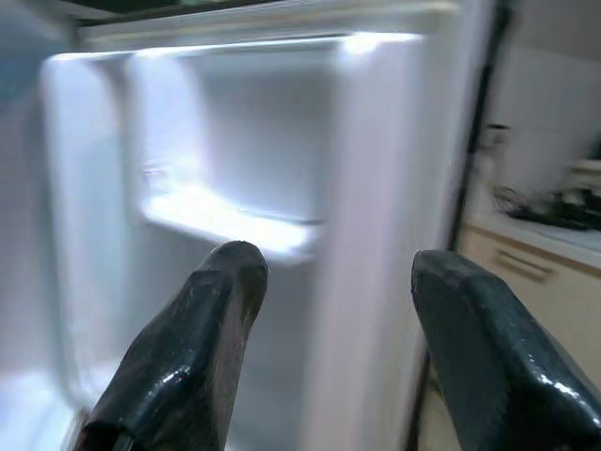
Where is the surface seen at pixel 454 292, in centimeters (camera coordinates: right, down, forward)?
(3.0, 1.2, 7.5)

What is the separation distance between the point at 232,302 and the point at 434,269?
0.048m

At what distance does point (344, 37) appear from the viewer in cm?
24.3

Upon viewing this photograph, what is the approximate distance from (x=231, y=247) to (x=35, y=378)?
532 millimetres

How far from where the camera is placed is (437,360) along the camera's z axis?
0.080 meters

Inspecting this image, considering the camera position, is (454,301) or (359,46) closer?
(454,301)

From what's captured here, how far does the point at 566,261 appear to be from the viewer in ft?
3.654

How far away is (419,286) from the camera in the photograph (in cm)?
9.5

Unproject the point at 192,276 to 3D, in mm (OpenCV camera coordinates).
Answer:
(-22, 9, 76)

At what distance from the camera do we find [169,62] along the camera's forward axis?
320mm

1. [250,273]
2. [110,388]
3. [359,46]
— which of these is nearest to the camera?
[110,388]

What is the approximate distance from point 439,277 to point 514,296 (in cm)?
1.8

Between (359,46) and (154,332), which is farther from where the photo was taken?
(359,46)

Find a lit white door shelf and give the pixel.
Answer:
(236, 221)

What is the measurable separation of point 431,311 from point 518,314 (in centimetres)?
2.3

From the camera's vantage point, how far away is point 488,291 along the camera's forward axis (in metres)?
0.069

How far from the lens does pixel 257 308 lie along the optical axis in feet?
0.307

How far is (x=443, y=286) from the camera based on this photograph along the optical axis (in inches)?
3.21
